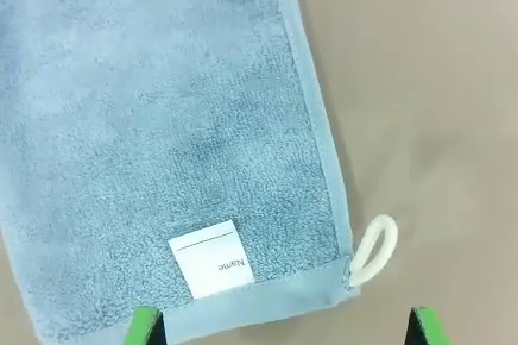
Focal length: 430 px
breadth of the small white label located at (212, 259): 3.3 centimetres
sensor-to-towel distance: 19.1 centimetres
